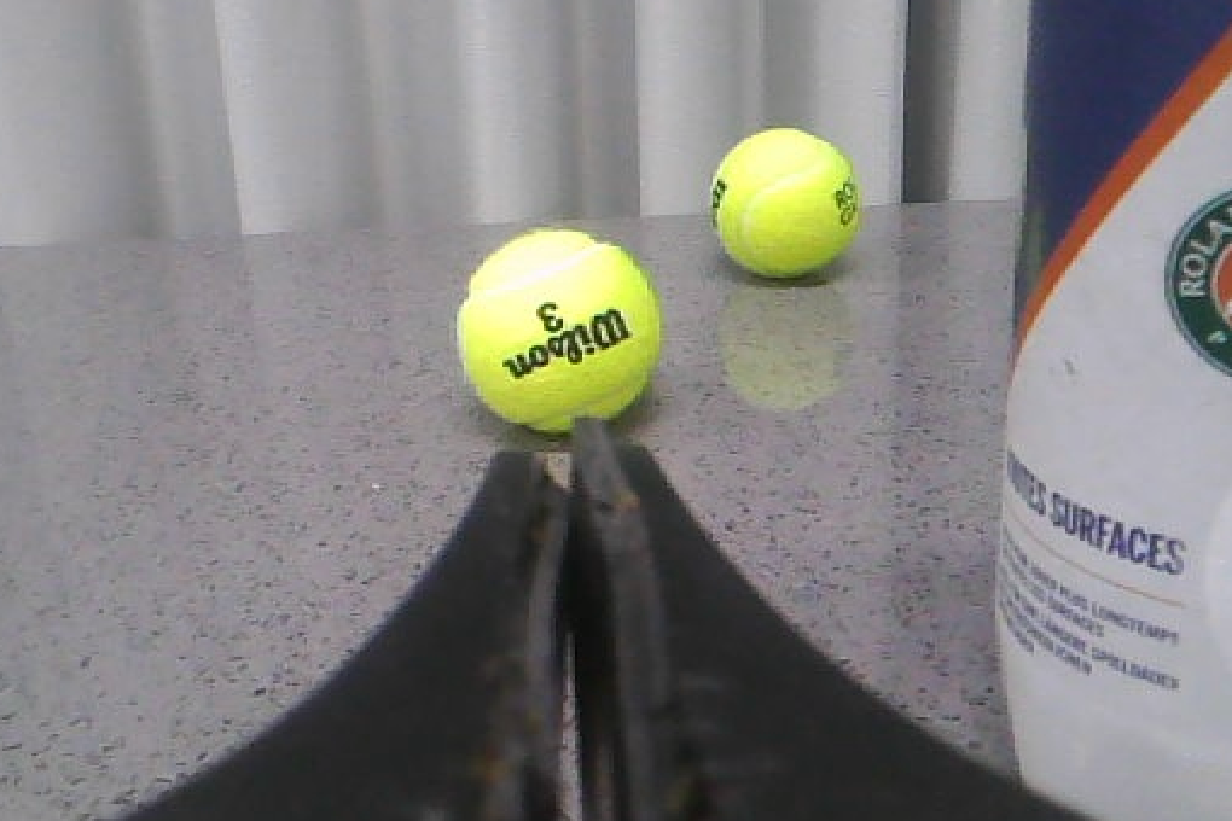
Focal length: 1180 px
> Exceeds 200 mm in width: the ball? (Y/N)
N
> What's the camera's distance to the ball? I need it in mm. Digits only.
367
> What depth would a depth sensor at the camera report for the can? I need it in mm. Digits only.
175
